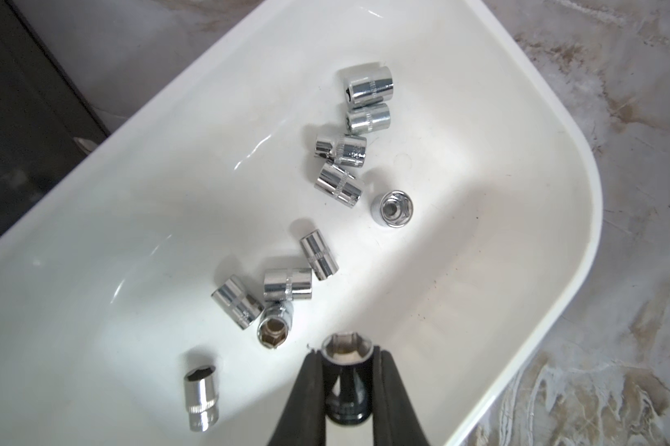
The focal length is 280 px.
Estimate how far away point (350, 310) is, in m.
0.164
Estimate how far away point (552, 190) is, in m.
0.129
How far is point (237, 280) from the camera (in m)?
0.150
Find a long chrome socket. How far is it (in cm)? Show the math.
Position in the image: (335, 182)
Endpoints: (320, 173), (360, 196)
Apparent size = √((360 − 320)² + (196 − 173)²) = 46 px
Real size ≈ 2.5 cm
Depth = focal length × real size ÷ apparent size = 280 × 2.5 ÷ 46 = 15.2 cm
